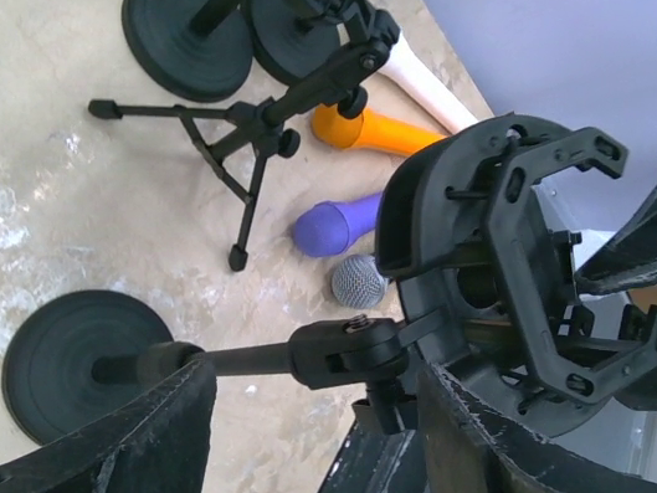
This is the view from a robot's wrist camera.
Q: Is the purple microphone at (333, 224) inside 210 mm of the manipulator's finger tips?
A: no
